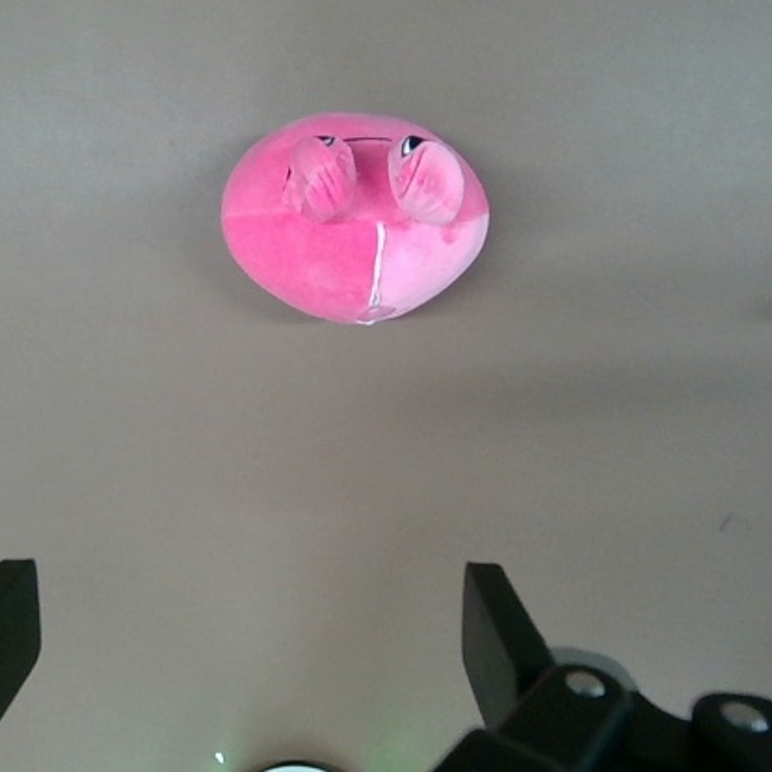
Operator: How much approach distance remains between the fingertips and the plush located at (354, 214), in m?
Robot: 0.308 meters.
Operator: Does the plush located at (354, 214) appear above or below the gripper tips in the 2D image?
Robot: In the 2D image, the plush located at (354, 214) is above the gripper tips.
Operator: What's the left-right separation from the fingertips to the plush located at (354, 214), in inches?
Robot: About 1.9 inches to the right.
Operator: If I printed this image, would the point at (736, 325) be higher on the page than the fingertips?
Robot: Yes.
